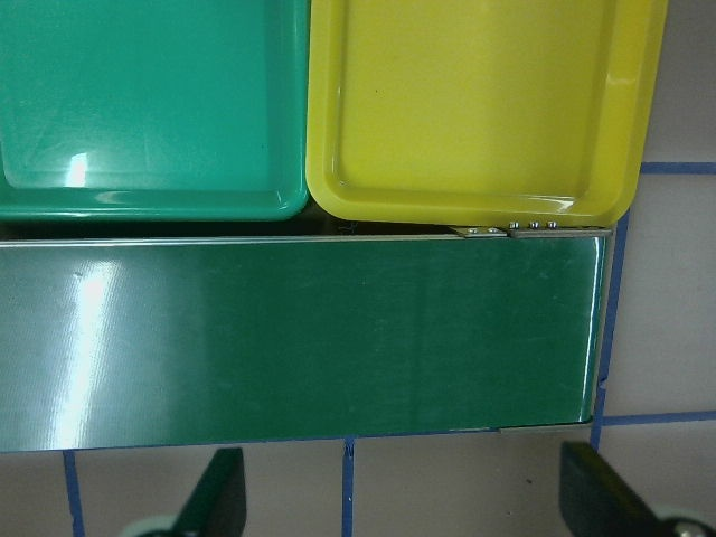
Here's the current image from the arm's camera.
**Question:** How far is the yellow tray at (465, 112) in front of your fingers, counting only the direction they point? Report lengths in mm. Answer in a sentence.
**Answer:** In the gripper's forward direction, the gap from the tips to the yellow tray at (465, 112) measures 275 mm.

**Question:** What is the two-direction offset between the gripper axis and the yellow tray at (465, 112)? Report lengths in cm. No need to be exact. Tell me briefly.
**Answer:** Move 7 cm right and 15 cm up.

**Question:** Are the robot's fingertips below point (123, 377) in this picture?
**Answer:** Yes.

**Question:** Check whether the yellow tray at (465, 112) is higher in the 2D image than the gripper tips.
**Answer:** Yes.

